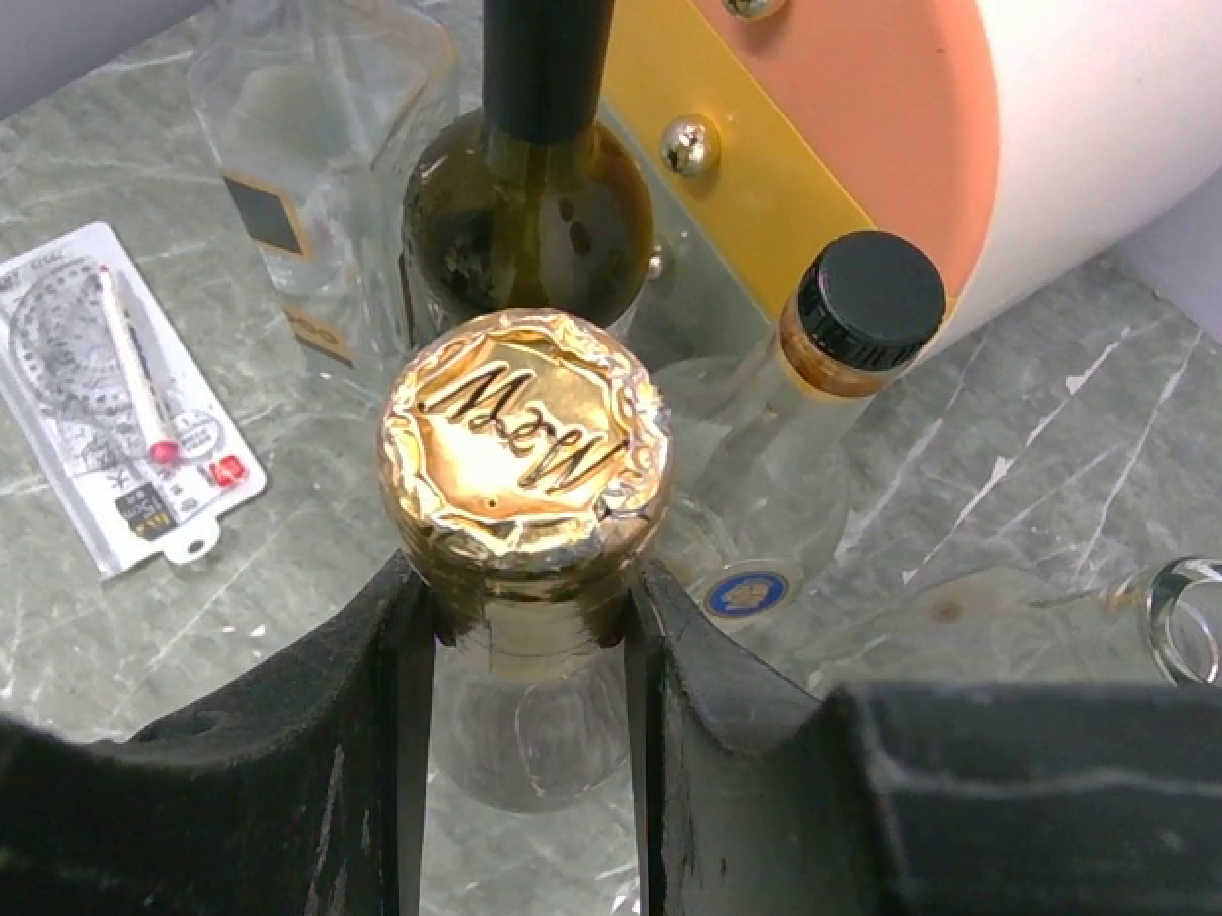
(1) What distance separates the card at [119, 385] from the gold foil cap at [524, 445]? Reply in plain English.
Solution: The segment joining the card and the gold foil cap has a length of 376 mm.
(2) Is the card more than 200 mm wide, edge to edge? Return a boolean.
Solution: false
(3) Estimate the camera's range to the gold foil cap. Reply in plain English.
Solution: The picture puts the gold foil cap at a depth of 101 mm.
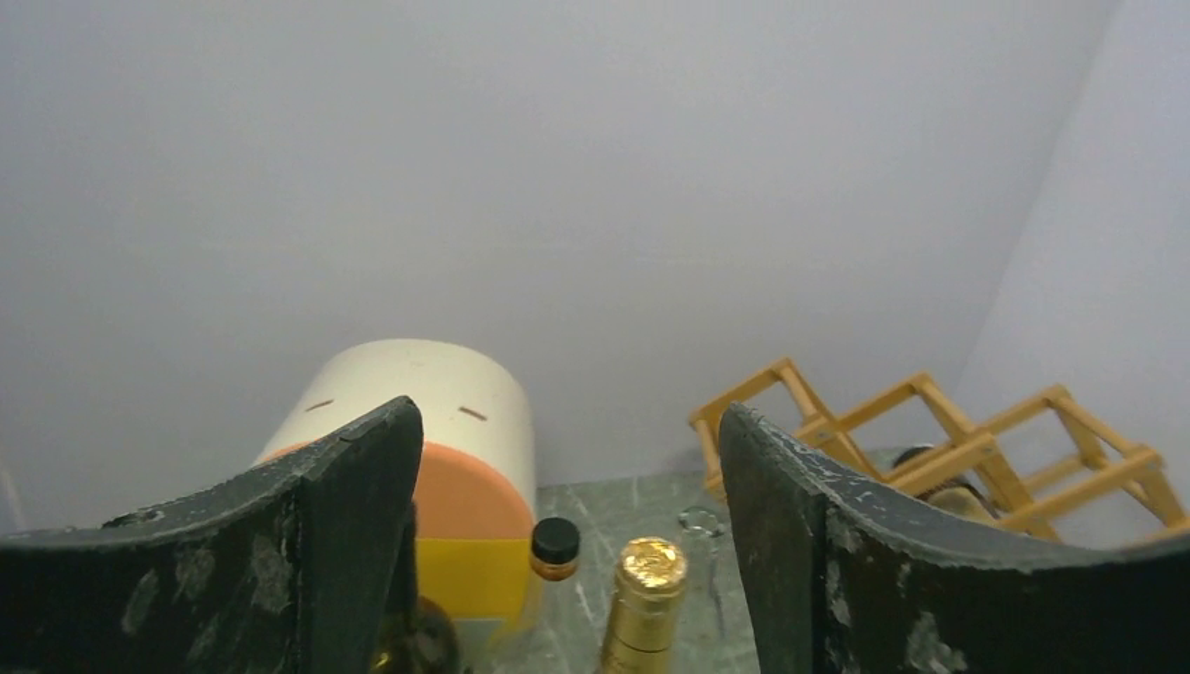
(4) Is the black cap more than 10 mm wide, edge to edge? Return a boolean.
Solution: true
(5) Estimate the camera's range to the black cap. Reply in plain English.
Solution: The picture puts the black cap at a depth of 341 mm.
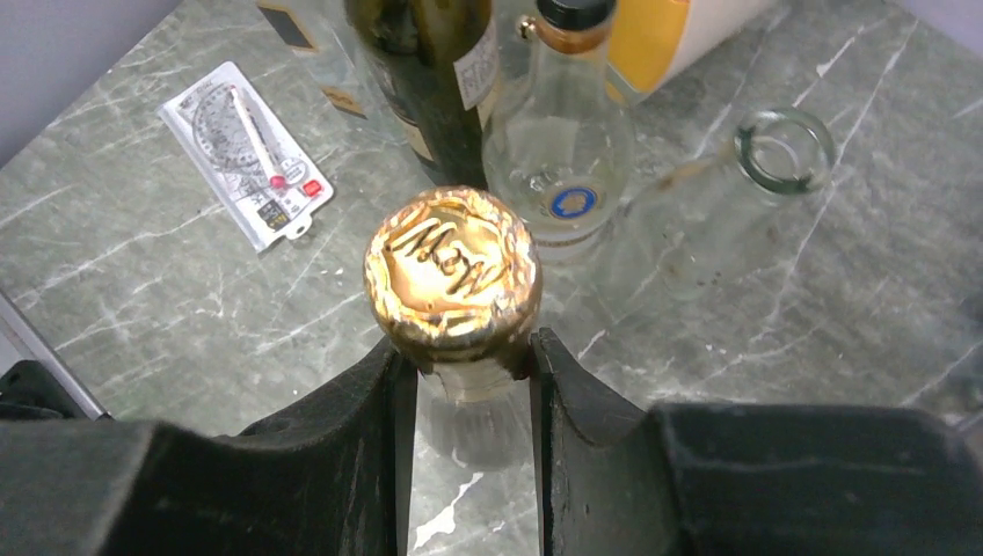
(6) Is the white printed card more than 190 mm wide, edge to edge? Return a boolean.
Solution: false
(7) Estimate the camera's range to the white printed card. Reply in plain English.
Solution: The picture puts the white printed card at a depth of 439 mm.
